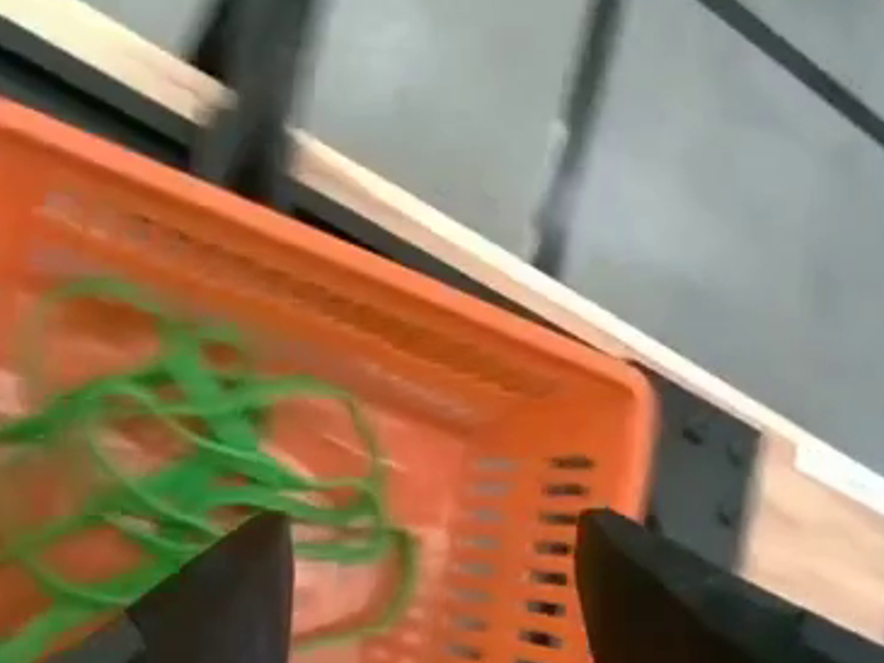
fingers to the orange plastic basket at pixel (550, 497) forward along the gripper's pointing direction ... 7.7 cm
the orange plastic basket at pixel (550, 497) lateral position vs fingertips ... right: 3.4 cm
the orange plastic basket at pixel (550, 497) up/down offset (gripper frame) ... down: 3.3 cm
